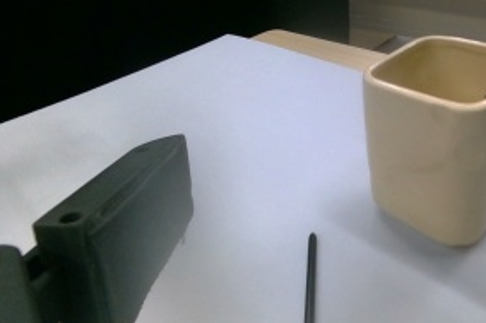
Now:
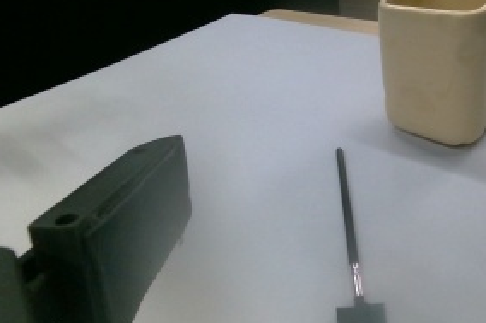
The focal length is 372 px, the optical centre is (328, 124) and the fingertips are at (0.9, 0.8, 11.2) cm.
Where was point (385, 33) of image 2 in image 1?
[370, 113]
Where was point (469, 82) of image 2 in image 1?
[469, 183]
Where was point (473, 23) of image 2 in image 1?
[475, 118]
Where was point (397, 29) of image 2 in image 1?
[384, 112]
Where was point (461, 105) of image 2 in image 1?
[457, 206]
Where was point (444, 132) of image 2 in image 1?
[437, 229]
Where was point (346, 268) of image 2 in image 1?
out of view
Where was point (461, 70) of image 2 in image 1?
[459, 169]
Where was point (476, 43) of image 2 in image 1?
[478, 140]
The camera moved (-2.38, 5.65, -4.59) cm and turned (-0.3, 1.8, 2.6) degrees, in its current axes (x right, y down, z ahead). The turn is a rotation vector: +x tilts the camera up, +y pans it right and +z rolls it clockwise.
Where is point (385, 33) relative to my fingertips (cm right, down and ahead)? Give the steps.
In image 1: (370, 113)
Lens distortion: small
Without the rotation = (370, 113) rotated by (0.3, -1.8, -2.6) degrees = (358, 109)
Disparity in y = 109 − 33 = 76 px
Pixels from centre = 109 − 124 = -15 px
Depth = (focal length × move down − pixels from centre × move ahead) / disparity = (372 × 5.65 − (-15) × (-4.59)) / 76 = (2101.8 − 68.85) / 76 = 2032.95 / 76 = 26.7 cm
Right of the camera = (x − centre x) × depth / focal length = (385 − 328) × 26.7 / 372 = 4.1 cm
Down from the camera = (y − centre y) × depth / focal length = (33 − 124) × 26.7 / 372 = -6.5 cm
Offset = (right, down, depth) − fingertips = (4.1, -6.5, 26.7) − (0.9, 0.8, 11.2) = (3.2, -7.3, 15.5) cm
If I closed now, would that point be between the fingertips? no
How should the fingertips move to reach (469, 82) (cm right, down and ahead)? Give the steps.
In image 1: (469, 183)
Lens distortion: small
Without the rotation = (469, 183) rotated by (0.3, -1.8, -2.6) degrees = (458, 174)
Disparity in y = 174 − 82 = 92 px
Pixels from centre = 174 − 124 = 50 px
Depth = (focal length × move down − pixels from centre × move ahead) / disparity = (372 × 5.65 − 50 × (-4.59)) / 92 = (2101.8 − (-229.5)) / 92 = 2331.3 / 92 = 25.3 cm
Right of the camera = (x − centre x) × depth / focal length = (469 − 328) × 25.3 / 372 = 9.6 cm
Down from the camera = (y − centre y) × depth / focal length = (82 − 124) × 25.3 / 372 = -2.9 cm
Offset = (right, down, depth) − fingertips = (9.6, -2.9, 25.3) − (0.9, 0.8, 11.2) = (8.7, -3.7, 14.1) cm
If I closed now, would that point be between the fingertips? no
